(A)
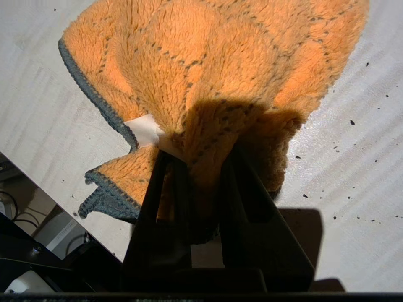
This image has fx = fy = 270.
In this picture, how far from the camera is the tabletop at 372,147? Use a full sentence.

Seen from the camera, the tabletop at 372,147 lies at a depth of 158 mm.

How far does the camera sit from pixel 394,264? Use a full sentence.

Pixel 394,264 appears at a camera distance of 168 mm.

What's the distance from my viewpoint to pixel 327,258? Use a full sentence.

The camera sees pixel 327,258 at a depth of 171 mm.

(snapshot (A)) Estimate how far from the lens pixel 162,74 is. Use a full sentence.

Pixel 162,74 sits 111 mm from the camera.

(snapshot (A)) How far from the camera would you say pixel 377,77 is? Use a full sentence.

The camera is separated from pixel 377,77 by 151 mm.

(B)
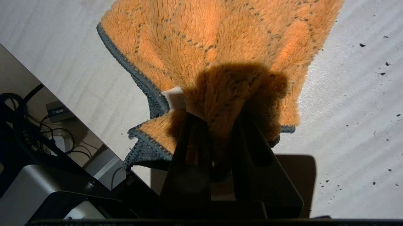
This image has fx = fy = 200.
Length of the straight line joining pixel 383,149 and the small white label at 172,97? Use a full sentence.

Pixel 383,149 and the small white label at 172,97 sit about 143 mm from each other.

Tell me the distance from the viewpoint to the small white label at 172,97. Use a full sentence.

The scene depth at the small white label at 172,97 is 118 mm.

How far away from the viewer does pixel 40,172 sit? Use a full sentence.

Pixel 40,172 appears at a camera distance of 263 mm.

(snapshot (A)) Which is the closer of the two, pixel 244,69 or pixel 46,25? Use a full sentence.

Of pixel 46,25 and pixel 244,69, the one nearer the lens is pixel 244,69.

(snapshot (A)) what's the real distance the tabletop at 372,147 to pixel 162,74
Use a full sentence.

The estimated distance from pixel 162,74 to the tabletop at 372,147 is 124 mm.

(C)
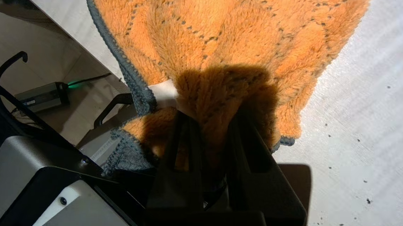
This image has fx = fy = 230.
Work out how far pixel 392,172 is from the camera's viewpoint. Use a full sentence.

From the viewpoint of this photo, pixel 392,172 is 141 mm away.

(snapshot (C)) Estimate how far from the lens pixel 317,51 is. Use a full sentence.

As far as I can tell, pixel 317,51 is 109 mm from the camera.

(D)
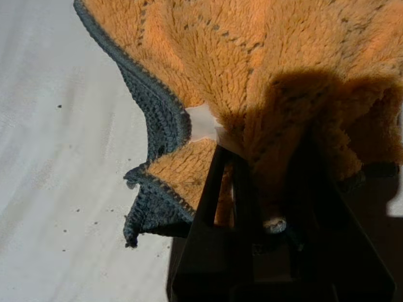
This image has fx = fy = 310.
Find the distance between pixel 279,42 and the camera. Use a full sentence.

Pixel 279,42 sits 104 mm from the camera.

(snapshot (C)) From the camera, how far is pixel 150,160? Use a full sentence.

From where the picture was taken, pixel 150,160 is about 122 mm away.

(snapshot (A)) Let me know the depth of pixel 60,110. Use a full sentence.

The distance from the camera to pixel 60,110 is 168 mm.

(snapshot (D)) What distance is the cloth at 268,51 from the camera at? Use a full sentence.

The range from the camera to the cloth at 268,51 is 106 mm.

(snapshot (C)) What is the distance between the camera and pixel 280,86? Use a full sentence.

The camera is separated from pixel 280,86 by 112 mm.

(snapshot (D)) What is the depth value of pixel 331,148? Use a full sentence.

In camera coordinates, pixel 331,148 has a depth of 104 mm.

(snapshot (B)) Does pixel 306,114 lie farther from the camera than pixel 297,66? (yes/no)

yes

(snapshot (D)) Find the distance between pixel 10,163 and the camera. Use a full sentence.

Looking through the camera, pixel 10,163 is about 177 mm away.

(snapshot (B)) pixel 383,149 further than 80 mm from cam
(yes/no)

yes

